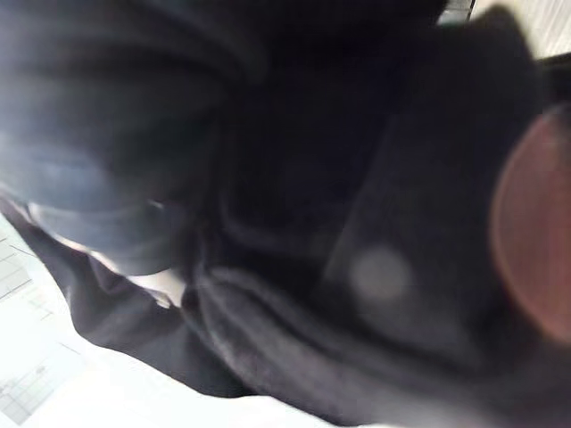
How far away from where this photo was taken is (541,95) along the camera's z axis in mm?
68

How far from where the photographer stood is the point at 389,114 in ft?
0.239

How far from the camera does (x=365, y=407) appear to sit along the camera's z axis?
63 mm

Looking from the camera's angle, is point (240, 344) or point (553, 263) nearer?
point (240, 344)

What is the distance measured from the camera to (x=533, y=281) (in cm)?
6.4

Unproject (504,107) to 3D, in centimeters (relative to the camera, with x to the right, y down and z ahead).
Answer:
(6.4, -3.4, 7.5)

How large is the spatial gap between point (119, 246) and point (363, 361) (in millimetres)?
63

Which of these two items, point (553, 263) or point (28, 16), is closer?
point (28, 16)

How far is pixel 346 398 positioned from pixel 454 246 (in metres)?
0.044

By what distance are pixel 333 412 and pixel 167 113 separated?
0.255 feet

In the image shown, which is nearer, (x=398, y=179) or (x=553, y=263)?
(x=398, y=179)

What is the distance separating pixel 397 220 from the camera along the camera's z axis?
66mm

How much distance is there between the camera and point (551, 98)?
68 mm

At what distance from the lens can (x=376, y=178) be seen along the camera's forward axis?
69 millimetres

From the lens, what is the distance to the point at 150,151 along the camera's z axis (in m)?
0.054

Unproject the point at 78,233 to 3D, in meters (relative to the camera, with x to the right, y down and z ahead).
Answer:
(-0.047, 0.002, 0.063)

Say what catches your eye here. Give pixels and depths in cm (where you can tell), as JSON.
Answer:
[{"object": "garment", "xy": [358, 224], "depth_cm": 6.8}, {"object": "white basket", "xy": [53, 374]}]

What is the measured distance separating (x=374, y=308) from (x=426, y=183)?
0.112 ft
